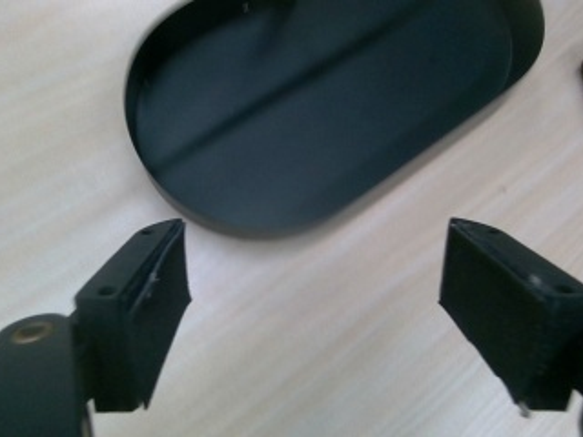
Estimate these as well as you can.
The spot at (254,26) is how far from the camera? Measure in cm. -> ~26.5 cm.
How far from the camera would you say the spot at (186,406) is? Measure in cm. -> ~20.2 cm.
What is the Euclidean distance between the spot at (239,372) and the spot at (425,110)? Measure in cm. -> ~20.7 cm.
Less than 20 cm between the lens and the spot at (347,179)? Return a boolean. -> False
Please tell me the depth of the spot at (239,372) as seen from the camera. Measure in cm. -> ~21.1 cm.
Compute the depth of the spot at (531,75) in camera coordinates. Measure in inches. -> ~11.8 in.
